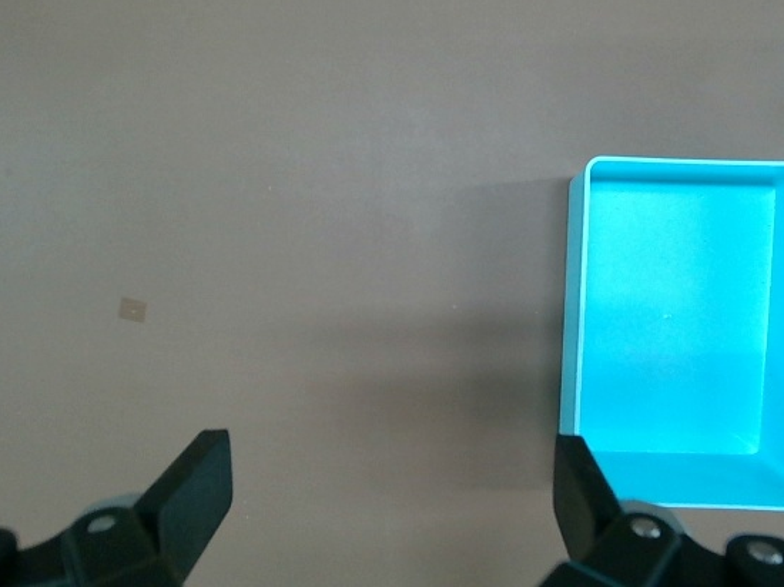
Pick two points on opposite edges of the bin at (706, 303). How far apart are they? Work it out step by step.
Physical size ≈ 32.2 cm
Opposite edges: (698, 508), (713, 161)
Size in the image = √((713 - 698)² + (508 - 161)²) = 347 px
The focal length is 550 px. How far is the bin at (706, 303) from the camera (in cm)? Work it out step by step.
Distance from the camera = focal length · physical size / size in the image = 550 · 32.2 / 347 = 51.0 cm
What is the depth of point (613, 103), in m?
0.584
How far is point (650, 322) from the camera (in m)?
0.592
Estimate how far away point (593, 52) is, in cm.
58.2
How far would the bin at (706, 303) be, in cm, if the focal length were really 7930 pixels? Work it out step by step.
Distance from the camera = focal length · physical size / size in the image = 7930 · 32.2 / 347 = 735.9 cm
